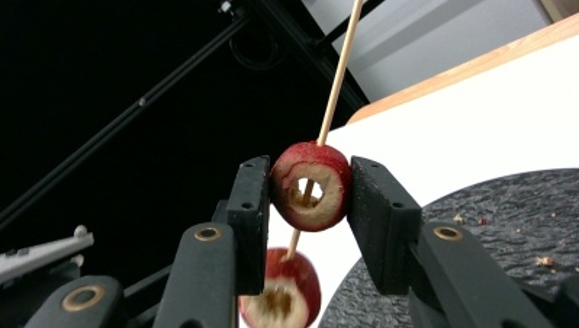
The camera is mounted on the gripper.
60 cm — is pixel column 202, row 87 closer than that to the camera? (yes/no)
Answer: No
From the camera's point of view, which is nearer: pixel column 285, row 254 or pixel column 325, row 31?
Answer: pixel column 285, row 254
So how far away from us is pixel column 79, row 39 in this picture in cm? A rough figure will do. Just the number.
Answer: 109
Give the depth of pixel column 556, row 80 relative to the camera. Use cm. A rough figure will do. Just the number.
Answer: 26
What distance separates pixel column 288, row 187 from the camera in cm? A rough figure will do. Just the number.
Answer: 11
Camera-to-pixel column 518, row 89 range in cm? A rough figure will do. Just the number.
Answer: 29
